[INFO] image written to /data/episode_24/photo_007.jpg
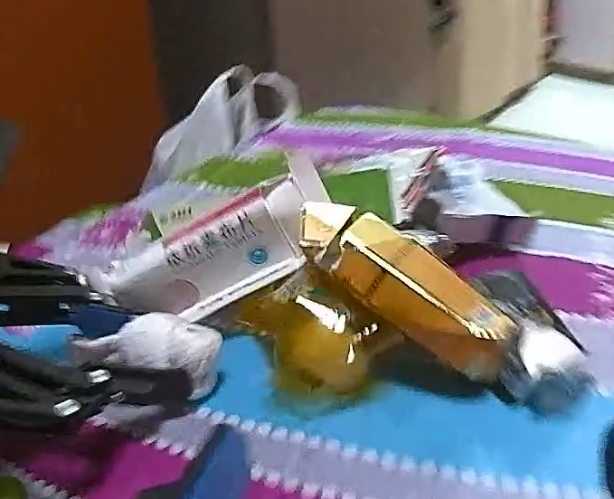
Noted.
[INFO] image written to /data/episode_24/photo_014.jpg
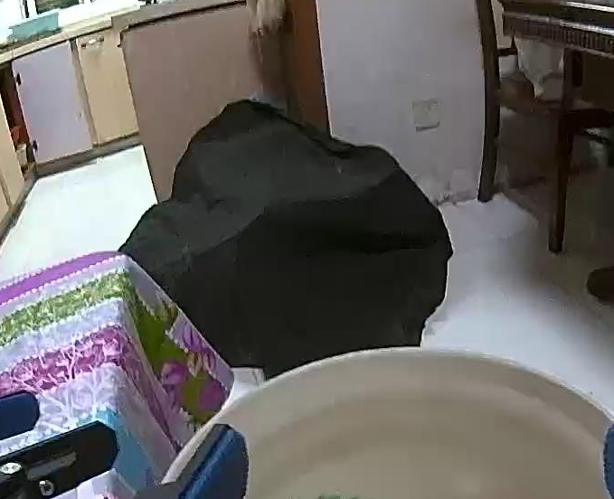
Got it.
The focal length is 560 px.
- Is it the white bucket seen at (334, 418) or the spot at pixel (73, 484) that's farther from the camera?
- The white bucket seen at (334, 418).
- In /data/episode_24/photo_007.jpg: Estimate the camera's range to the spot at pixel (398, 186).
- About 13 inches.
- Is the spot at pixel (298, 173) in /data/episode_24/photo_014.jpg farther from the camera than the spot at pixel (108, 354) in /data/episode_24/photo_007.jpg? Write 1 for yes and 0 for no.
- 1
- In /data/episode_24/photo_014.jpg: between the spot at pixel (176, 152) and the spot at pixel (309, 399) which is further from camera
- The spot at pixel (176, 152).
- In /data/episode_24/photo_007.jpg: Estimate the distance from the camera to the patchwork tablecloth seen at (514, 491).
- About 8 inches.
